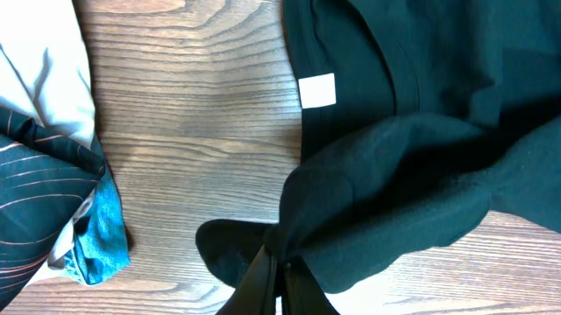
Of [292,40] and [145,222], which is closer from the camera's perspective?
[292,40]

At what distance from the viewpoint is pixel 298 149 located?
271 mm

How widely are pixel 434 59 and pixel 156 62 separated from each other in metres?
0.247

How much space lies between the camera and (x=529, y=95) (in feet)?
0.830

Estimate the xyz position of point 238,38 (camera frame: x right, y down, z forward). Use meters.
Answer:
(-0.037, -0.105, 0.249)

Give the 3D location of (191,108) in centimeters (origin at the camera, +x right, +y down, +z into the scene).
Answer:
(-8.3, -4.6, 26.3)

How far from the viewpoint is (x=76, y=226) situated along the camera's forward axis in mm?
271

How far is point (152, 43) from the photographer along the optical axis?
250mm

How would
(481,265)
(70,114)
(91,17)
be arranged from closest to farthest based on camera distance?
(70,114)
(91,17)
(481,265)

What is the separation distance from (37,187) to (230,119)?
0.486 feet

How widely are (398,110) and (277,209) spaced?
0.147m

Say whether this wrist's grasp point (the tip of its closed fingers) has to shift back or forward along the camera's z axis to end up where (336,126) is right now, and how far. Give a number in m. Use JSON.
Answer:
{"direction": "forward", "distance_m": 0.165}

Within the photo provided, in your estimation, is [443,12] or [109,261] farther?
[109,261]

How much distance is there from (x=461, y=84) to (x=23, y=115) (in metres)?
0.342

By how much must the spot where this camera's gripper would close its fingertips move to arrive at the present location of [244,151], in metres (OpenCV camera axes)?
(-0.034, -0.040, 0.177)

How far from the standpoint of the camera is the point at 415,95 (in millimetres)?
254

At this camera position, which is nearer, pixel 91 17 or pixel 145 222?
pixel 91 17

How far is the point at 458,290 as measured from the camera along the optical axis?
12.06 inches

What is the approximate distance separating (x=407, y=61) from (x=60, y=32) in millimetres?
279

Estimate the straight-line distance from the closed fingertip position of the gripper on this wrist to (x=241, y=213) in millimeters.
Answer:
197

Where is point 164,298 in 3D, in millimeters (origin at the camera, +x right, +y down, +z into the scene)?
(-130, 156, 313)

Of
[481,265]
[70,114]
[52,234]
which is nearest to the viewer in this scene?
[52,234]

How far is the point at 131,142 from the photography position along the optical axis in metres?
0.272

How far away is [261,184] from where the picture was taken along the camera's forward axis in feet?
0.918

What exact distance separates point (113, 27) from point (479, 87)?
1.064ft

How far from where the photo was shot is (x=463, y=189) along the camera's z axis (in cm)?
23.2

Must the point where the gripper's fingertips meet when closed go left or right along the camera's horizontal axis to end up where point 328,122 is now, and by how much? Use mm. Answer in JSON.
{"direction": "right", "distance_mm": 44}
